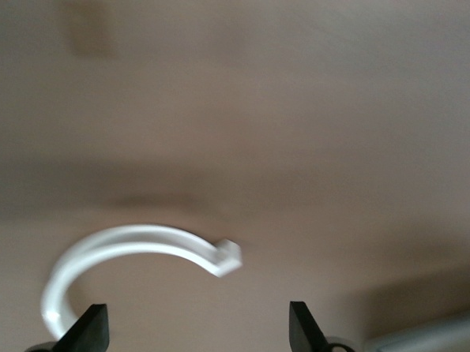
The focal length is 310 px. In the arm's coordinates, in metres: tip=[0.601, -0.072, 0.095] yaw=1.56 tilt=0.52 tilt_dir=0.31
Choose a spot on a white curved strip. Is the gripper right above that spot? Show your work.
White curved strip: pixel (221, 258)
Where the gripper would land: (183, 203)
Offset right in the picture ≈ 0.027 m
Offset up in the picture ≈ -0.050 m
Picture right, in the arm's axes = (cos(yaw), sin(yaw)) = (cos(1.56), sin(1.56)) = (0.011, 1.000)
Picture up, in the arm's axes = (-sin(yaw), cos(yaw)) = (-1.000, 0.011)
Move = offset right × picture right + offset up × picture up = 0.027 × (0.011, 1.000) + (-0.050) × (-1.000, 0.011) = (0.050, 0.026) m
Goal = tip + move = (0.601, -0.072) + (0.050, 0.026) = (0.651, -0.046) m
Length of the move = √(0.050² + 0.026²) = 0.056 m
Lined up (within 0.02 m)? 0.056 ≥ 0.02, so no
